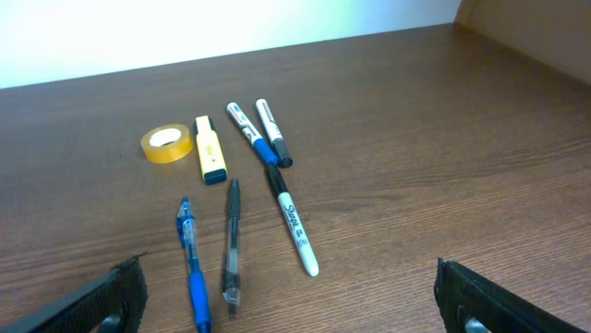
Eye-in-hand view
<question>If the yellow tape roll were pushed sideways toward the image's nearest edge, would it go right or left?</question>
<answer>left</answer>
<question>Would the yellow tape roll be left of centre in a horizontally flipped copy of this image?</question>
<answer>no</answer>
